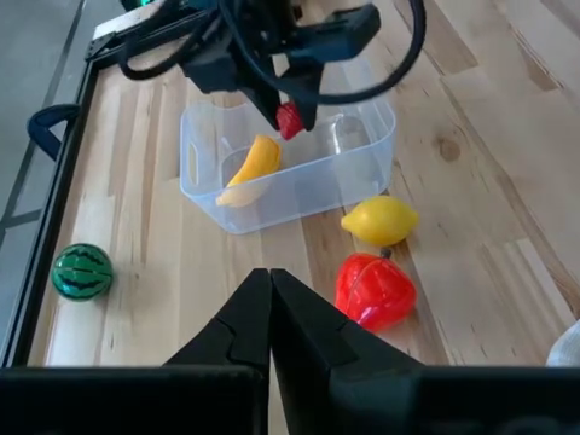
Quick check: width of the small watermelon, in cm? No need to be exact. Spell it out.
Six centimetres

Could you tell me how far apart the small watermelon at (82, 272) and the yellow banana at (262, 161) really are, in cm? No need to be exact. Spell it out.
Twenty-two centimetres

